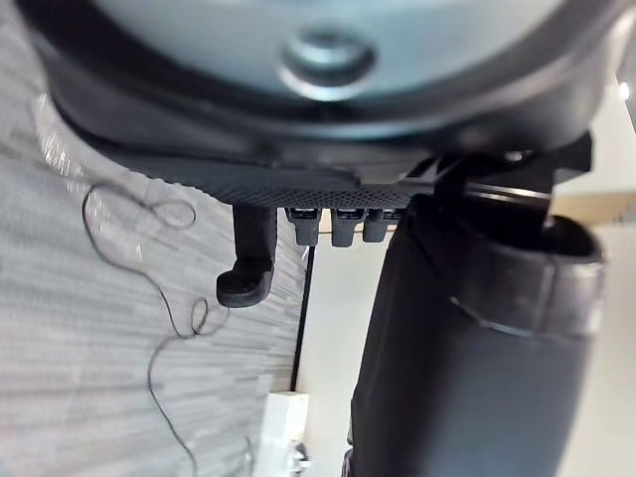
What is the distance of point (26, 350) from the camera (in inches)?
24.79

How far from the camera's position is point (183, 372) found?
101.9 cm

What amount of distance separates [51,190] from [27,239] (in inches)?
5.11

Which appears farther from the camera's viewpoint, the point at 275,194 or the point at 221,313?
the point at 221,313

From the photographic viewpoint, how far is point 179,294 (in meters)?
1.025

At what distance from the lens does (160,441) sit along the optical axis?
0.915 metres

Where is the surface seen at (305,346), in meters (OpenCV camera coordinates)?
(-0.153, 0.551, 1.775)

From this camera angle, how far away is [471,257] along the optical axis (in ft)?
0.154

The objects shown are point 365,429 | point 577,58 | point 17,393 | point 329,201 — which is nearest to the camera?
point 577,58

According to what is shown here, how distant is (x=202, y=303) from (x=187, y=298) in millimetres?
74

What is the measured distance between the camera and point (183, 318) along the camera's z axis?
1.031 m

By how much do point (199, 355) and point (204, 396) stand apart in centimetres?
15.4

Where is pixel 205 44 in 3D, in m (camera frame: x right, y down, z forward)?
(-0.018, -0.030, 0.043)

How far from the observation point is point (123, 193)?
864 millimetres

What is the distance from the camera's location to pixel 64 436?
68.1cm

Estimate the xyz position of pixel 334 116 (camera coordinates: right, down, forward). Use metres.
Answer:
(0.001, -0.023, 0.050)

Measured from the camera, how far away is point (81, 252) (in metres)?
0.748

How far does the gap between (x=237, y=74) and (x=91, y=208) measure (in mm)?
958

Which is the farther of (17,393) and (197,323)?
(197,323)

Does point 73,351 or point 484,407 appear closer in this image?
point 484,407

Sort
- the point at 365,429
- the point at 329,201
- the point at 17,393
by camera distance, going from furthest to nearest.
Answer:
the point at 17,393 → the point at 329,201 → the point at 365,429

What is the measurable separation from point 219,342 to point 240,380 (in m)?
0.233
